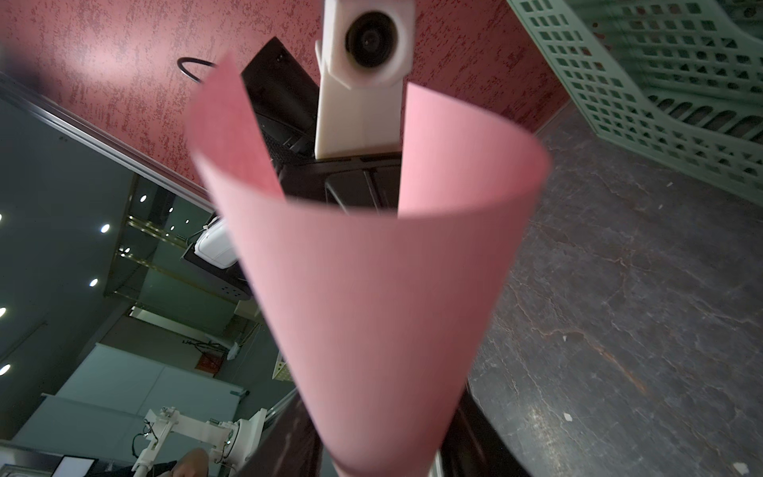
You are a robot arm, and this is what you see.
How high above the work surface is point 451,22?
24.9 cm

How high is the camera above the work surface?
36.9 cm

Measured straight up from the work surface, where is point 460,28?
22.9 cm

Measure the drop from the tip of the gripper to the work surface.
30.8 cm

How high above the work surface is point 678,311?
0.0 cm

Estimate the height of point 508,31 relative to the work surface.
15.4 cm

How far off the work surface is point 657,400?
0.0 cm

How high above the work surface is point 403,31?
35.7 cm

